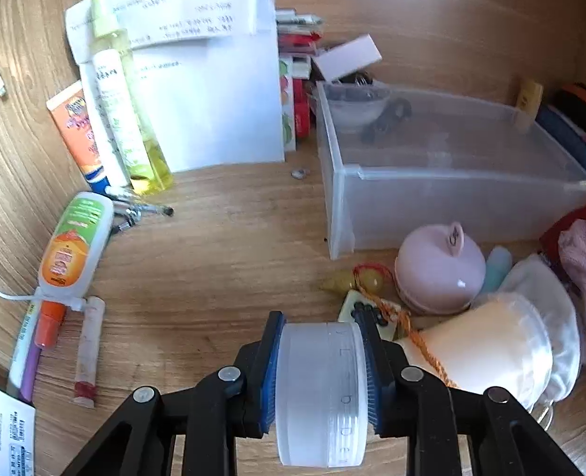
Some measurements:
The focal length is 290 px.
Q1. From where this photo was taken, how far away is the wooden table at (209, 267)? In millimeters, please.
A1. 211 millimeters.

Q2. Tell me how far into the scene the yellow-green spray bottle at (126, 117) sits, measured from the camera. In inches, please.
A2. 8.4 inches.

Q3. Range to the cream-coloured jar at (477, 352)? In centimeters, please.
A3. 9.5 centimeters.

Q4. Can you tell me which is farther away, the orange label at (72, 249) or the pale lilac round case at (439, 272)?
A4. The orange label.

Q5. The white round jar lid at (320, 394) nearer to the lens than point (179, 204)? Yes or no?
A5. Yes.

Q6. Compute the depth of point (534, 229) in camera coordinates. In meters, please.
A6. 0.194 meters.

